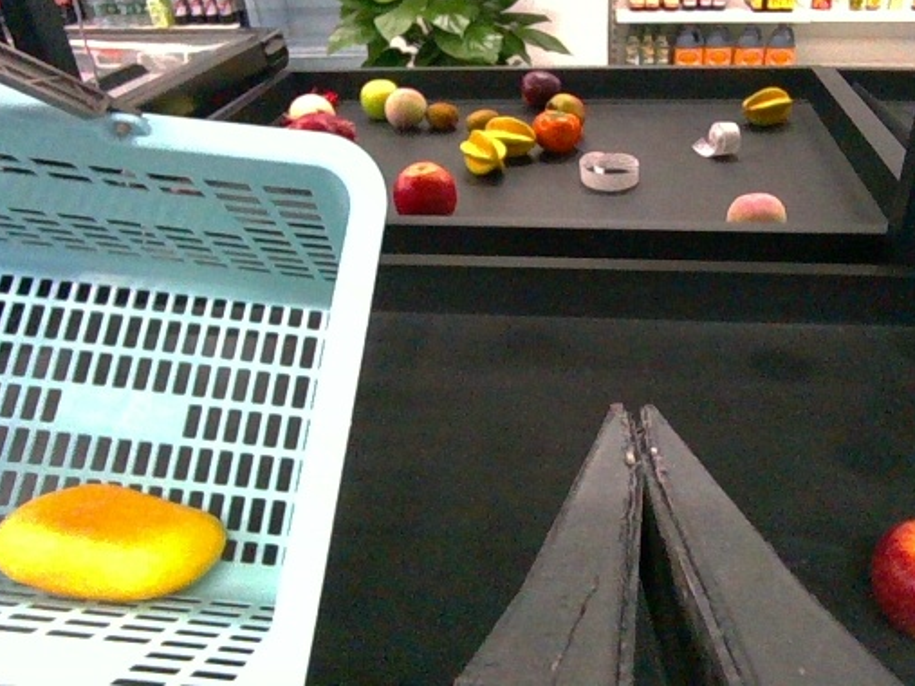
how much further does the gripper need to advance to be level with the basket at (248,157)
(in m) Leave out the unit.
0.245
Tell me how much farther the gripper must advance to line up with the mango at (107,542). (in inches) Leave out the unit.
7.5
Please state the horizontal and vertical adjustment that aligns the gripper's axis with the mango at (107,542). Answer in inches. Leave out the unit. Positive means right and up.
-10.3, -10.5
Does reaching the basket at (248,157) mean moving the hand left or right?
left
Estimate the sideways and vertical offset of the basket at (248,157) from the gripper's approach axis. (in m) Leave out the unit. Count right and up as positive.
-0.156, -0.059
